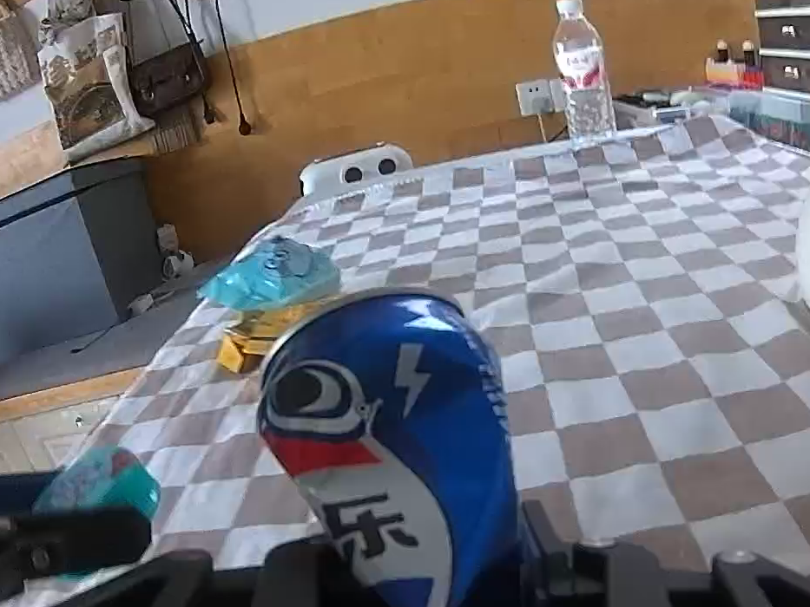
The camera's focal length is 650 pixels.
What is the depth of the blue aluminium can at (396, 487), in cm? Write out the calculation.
True size ≈ 3.3 cm
Edge pixels: (328, 533), (505, 415)
Size in the image = sqrt((505 - 328)^2 + (533 - 415)^2) = 213 px
Depth = focal length * true size / size in the image = 650 * 3.3 / 213 = 10.1 cm
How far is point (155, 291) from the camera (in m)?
1.494
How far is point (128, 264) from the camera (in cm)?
140.6
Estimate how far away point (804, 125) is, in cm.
107.7
